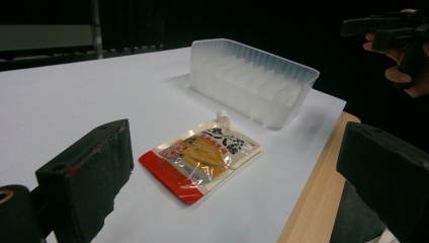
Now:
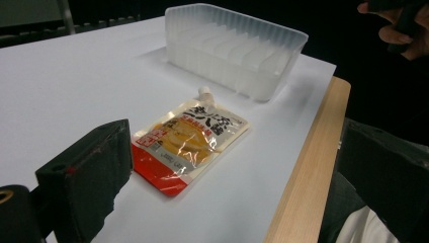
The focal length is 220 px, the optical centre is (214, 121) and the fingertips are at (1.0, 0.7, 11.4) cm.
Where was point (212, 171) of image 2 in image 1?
[227, 185]
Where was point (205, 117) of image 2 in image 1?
[222, 138]
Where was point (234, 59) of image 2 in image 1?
[250, 88]
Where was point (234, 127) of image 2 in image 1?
[247, 148]
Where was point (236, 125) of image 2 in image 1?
[249, 147]
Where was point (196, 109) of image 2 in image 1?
[213, 130]
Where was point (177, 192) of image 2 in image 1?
[194, 201]
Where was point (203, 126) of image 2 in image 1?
[220, 144]
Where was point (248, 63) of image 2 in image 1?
[263, 93]
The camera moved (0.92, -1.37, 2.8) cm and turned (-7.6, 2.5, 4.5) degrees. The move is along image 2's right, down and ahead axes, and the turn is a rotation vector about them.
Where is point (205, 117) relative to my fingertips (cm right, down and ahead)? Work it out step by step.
Same point in image 1: (222, 138)
Lens distortion: small
With the camera's turn undone = (222, 138) rotated by (7.6, -2.5, -4.5) degrees = (213, 108)
Parallax in y = 108 - 117 = -9 px, too small to triangulate
Depth by eye ~ 27.9 cm
Right of the camera = (x - centre x) * depth / focal length = (205 - 214) * 27.9 / 220 = -1.1 cm
Down from the camera = (y - centre y) * depth / focal length = (117 - 121) * 27.9 / 220 = -0.5 cm
Offset = (right, down, depth) - fingertips = (-1.1, -0.5, 27.9) - (1.0, 0.7, 11.4) = (-2.1, -1.2, 16.5) cm
Between the fingers? no
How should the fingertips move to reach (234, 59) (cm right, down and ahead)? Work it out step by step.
Same point in image 1: (250, 88)
Lens distortion: small
With the camera's turn undone = (250, 88) rotated by (7.6, -2.5, -4.5) degrees = (237, 55)
Parallax in y = 55 - 59 = -4 px, too small to triangulate
Depth by eye ~ 34.0 cm
Right of the camera = (x - centre x) * depth / focal length = (234 - 214) * 34.0 / 220 = 3.1 cm
Down from the camera = (y - centre y) * depth / focal length = (59 - 121) * 34.0 / 220 = -9.6 cm
Offset = (right, down, depth) - fingertips = (3.1, -9.6, 34.0) - (1.0, 0.7, 11.4) = (2.1, -10.3, 22.6) cm
Between the fingers? no
